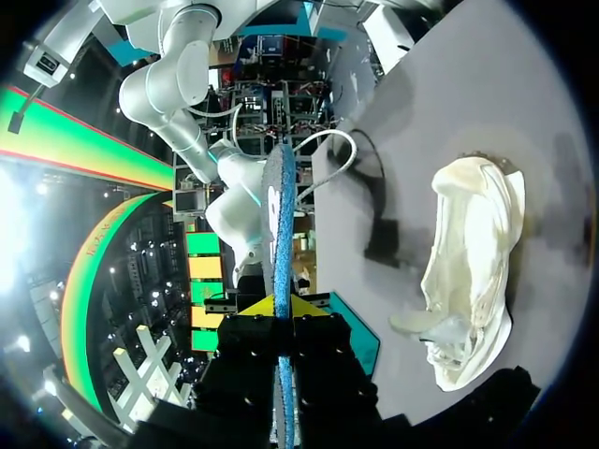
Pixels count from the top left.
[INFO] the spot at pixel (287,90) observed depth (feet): 7
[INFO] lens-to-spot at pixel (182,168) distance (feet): 7
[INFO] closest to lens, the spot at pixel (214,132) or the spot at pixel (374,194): spot at pixel (374,194)
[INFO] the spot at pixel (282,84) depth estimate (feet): 7
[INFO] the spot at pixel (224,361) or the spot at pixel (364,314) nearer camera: spot at pixel (224,361)
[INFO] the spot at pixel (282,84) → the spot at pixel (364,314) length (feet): 9
